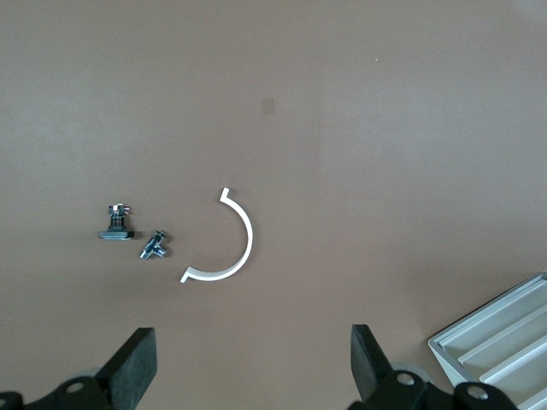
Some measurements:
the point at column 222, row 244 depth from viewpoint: 63.0 cm
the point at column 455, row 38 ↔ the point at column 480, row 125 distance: 16.9 cm
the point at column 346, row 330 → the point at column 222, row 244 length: 30.2 cm
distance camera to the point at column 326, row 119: 61.0 cm
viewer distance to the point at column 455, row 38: 60.3 cm
